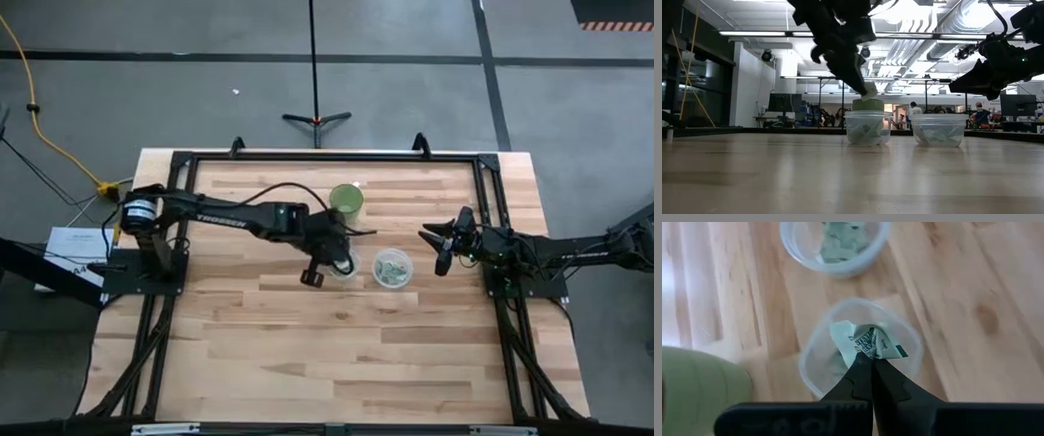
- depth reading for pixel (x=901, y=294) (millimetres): 217
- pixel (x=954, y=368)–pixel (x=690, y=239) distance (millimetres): 389
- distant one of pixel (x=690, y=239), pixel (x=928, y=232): pixel (x=690, y=239)
